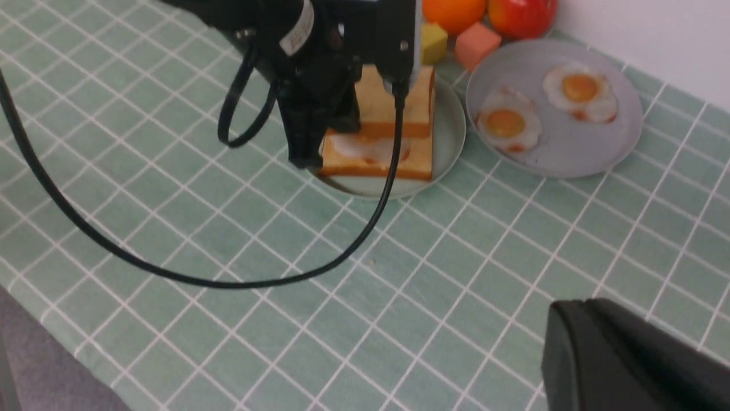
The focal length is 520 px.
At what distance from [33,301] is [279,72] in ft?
1.066

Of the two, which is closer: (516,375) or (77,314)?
(516,375)

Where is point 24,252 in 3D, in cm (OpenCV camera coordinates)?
(-34.0, 3.6, 50.2)

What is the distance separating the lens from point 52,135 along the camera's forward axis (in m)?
0.567

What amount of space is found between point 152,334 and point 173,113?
9.91 inches

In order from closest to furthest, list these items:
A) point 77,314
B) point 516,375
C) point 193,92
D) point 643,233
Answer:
point 516,375 → point 77,314 → point 643,233 → point 193,92

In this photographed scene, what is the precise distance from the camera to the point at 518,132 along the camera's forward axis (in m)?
0.553

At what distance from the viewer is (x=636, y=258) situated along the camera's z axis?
494 mm

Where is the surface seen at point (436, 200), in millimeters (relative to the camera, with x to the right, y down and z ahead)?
(61, -15, 526)

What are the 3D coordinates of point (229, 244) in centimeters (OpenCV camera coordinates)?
(-14.3, 2.9, 50.5)

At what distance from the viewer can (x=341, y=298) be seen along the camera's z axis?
1.569 feet

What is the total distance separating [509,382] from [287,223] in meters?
0.253

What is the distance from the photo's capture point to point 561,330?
9.8cm

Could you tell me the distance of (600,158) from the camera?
543 mm

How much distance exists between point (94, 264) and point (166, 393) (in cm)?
14.9

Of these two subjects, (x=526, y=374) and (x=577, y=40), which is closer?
(x=526, y=374)

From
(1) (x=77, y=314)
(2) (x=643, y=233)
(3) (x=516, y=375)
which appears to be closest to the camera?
(3) (x=516, y=375)

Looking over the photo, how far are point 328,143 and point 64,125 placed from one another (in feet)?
0.978

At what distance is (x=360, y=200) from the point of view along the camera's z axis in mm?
527

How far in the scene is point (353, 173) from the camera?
0.534 m

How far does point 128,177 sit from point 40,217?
0.299ft

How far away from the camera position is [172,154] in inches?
21.88

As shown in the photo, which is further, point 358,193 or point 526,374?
point 358,193
